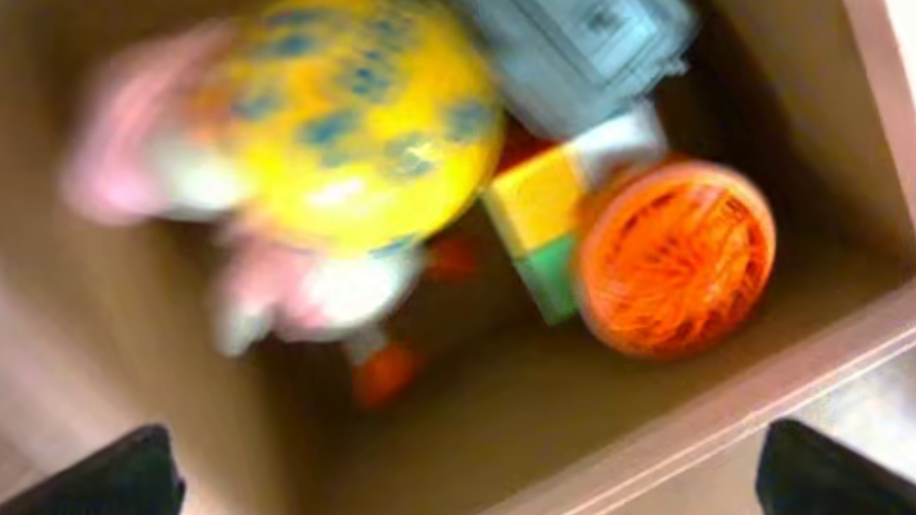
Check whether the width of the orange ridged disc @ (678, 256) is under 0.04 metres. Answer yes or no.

No

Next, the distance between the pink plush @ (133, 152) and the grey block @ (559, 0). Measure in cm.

11.6 centimetres

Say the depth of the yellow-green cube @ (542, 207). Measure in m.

0.177 metres

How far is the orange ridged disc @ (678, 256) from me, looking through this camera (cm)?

16.9 centimetres

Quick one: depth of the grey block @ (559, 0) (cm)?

14.0 centimetres

